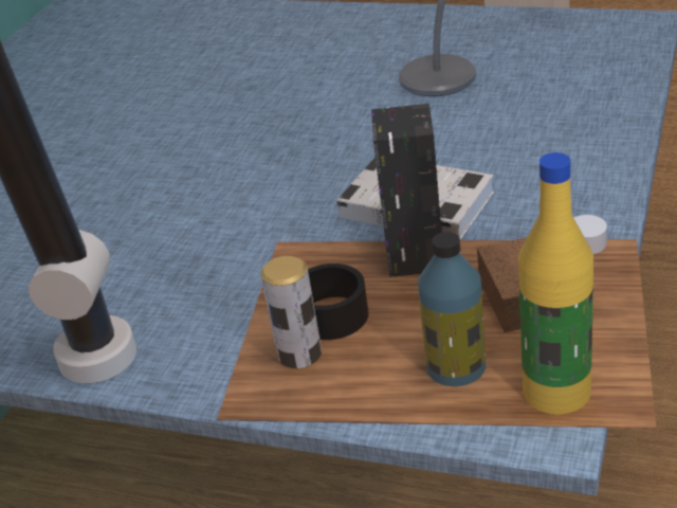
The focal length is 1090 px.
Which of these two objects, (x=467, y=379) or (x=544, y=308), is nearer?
(x=544, y=308)

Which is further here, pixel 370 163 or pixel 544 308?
pixel 370 163

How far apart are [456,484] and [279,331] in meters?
0.87

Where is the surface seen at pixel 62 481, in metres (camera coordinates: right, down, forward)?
(-0.535, 0.441, 2.150)

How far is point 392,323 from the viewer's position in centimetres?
134.8

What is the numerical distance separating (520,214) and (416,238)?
19.7cm

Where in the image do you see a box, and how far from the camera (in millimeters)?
(406, 185), 1340 millimeters

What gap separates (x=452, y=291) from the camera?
1.17 meters

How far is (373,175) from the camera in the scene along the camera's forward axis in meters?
1.57

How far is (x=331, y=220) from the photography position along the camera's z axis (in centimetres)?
155.0

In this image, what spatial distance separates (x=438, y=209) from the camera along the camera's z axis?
1.36m

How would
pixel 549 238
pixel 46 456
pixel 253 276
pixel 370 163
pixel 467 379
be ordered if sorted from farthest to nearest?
pixel 46 456
pixel 370 163
pixel 253 276
pixel 467 379
pixel 549 238

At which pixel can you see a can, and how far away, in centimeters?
[291,311], 124.5 centimeters

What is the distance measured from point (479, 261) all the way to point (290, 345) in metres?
0.27

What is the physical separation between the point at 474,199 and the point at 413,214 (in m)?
0.16

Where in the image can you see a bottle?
[452, 314]

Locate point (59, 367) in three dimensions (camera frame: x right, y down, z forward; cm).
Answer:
(-33.7, 13.8, 133.9)

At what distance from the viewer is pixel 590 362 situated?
3.845ft

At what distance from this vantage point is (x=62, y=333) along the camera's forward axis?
4.458 ft

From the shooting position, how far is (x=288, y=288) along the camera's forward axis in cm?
122.5
